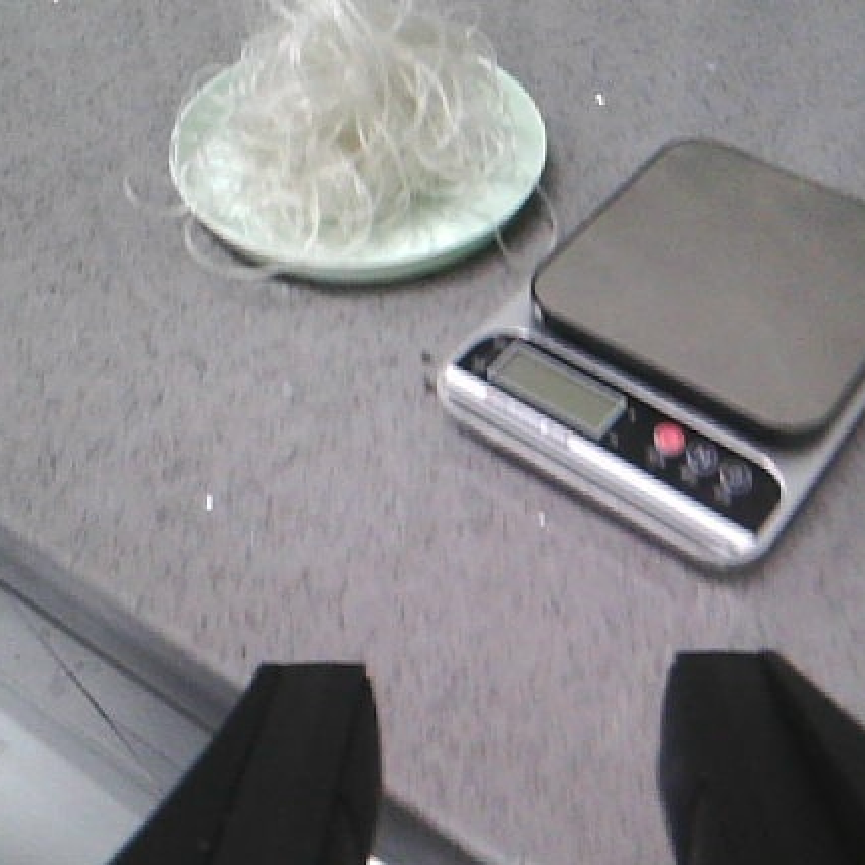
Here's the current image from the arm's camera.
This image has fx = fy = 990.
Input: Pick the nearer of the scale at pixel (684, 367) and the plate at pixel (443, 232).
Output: the scale
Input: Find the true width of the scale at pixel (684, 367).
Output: ~14.0 cm
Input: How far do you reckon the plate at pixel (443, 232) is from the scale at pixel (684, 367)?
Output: ~14.2 cm
